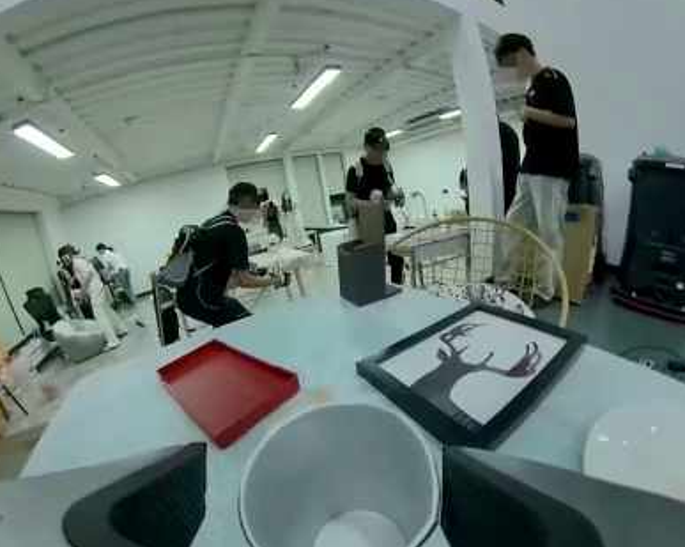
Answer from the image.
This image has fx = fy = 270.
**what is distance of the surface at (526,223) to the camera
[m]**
1.673 meters

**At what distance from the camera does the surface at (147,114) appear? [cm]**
282.5 centimeters

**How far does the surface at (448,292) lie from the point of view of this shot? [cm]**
72.0 centimeters

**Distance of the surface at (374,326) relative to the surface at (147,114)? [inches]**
164.1 inches

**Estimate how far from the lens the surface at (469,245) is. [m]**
2.126 meters

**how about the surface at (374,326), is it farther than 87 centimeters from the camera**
No

